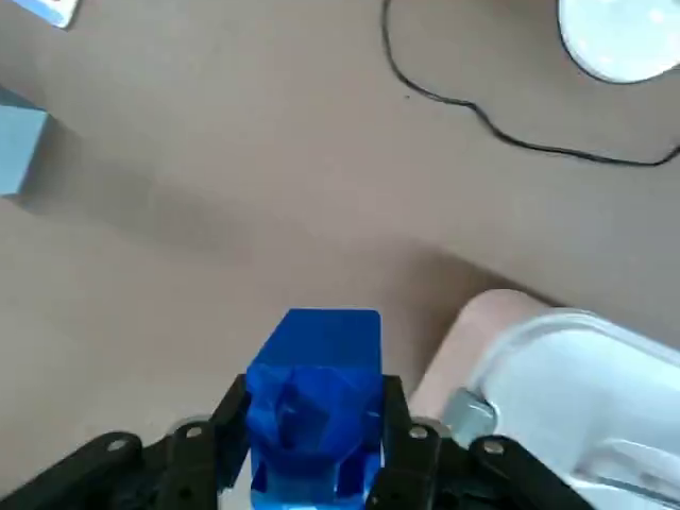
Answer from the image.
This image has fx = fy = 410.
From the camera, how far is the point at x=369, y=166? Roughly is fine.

Approximately 41cm.

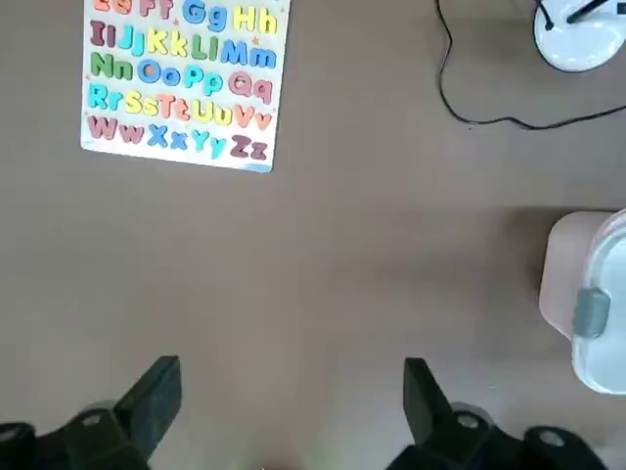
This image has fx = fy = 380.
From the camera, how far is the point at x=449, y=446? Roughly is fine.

Approximately 9cm.

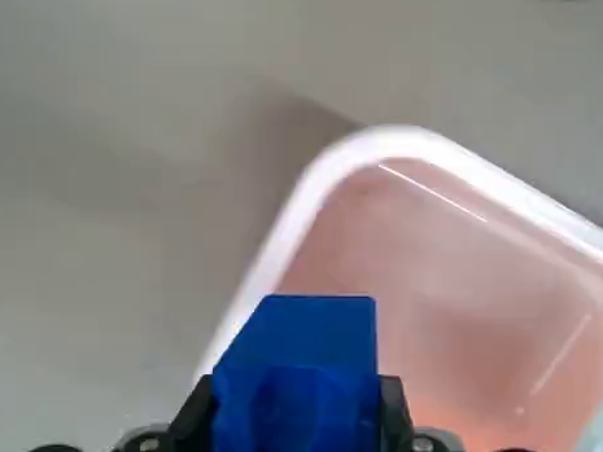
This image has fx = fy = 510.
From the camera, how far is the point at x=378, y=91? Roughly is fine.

Approximately 39cm.

